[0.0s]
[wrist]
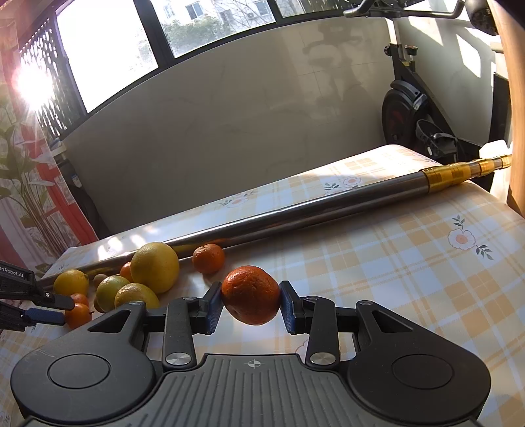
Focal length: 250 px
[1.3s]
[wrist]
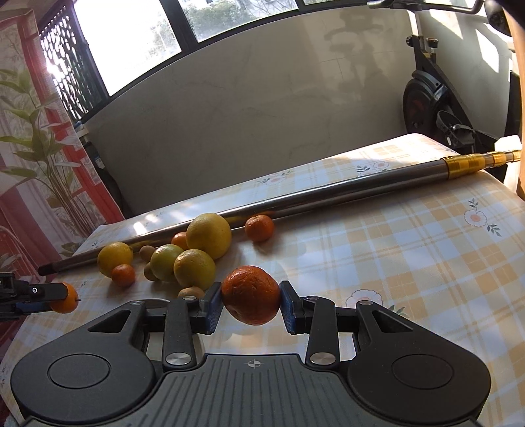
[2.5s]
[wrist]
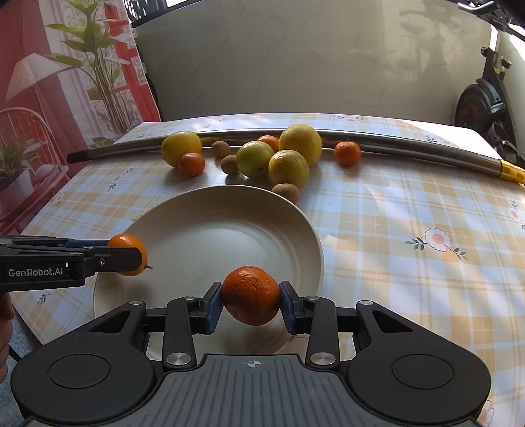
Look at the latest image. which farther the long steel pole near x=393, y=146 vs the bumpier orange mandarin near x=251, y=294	The long steel pole.
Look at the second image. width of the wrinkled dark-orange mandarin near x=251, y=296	0.033 m.
